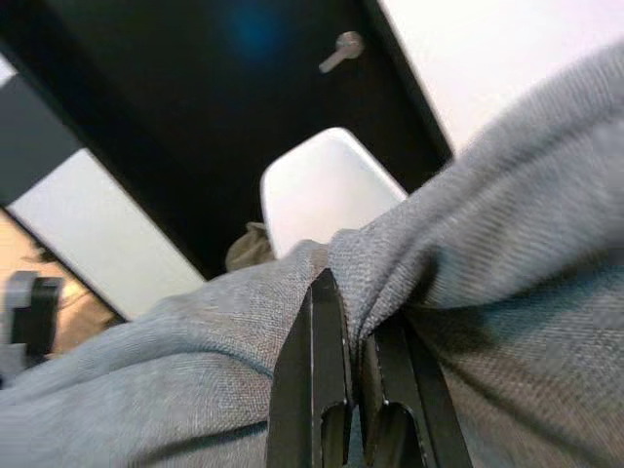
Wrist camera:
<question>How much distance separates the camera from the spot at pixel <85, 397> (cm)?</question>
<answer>approx. 13.4 cm</answer>
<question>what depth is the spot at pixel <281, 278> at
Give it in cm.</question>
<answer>approx. 12.3 cm</answer>
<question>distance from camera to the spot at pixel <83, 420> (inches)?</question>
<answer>approx. 5.0 in</answer>
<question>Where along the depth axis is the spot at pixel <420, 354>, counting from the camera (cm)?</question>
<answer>approx. 7.9 cm</answer>
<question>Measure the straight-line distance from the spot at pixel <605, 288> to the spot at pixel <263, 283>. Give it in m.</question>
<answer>approx. 0.087 m</answer>
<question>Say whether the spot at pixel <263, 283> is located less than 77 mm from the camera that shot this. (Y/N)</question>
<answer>N</answer>
